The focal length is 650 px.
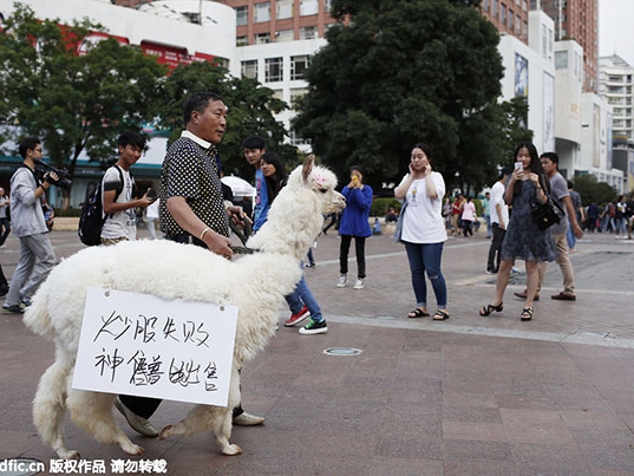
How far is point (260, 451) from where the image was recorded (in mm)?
3601

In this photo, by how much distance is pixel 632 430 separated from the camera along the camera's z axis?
398 centimetres

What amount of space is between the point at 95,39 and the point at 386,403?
42969 millimetres

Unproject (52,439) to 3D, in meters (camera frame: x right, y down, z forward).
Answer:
(-1.36, 1.04, 3.33)

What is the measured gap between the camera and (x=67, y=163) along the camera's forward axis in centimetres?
3589

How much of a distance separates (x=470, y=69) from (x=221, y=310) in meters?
33.3

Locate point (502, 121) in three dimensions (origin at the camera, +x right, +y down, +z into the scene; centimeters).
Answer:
(1062, -670, 3723)

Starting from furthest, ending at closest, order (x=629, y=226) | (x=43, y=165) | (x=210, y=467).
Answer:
(x=629, y=226) > (x=43, y=165) > (x=210, y=467)

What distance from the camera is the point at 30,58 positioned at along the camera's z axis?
31891mm

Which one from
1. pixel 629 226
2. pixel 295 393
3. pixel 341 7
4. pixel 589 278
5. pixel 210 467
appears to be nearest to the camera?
pixel 210 467

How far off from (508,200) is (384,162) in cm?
2597

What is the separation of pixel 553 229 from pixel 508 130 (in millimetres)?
40833

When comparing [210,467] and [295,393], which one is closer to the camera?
[210,467]

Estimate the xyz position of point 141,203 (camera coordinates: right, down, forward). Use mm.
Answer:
(-1638, -319, 6019)

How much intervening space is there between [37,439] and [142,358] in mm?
1031

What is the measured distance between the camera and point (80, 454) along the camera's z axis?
3.53 metres

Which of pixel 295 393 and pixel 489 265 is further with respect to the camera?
pixel 489 265

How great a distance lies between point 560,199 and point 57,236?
21942 millimetres

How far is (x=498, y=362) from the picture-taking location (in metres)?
5.66

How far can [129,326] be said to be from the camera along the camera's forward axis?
10.6ft

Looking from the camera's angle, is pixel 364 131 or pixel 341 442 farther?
pixel 364 131

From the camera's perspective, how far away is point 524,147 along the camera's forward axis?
7.58m

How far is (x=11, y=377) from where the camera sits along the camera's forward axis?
197 inches
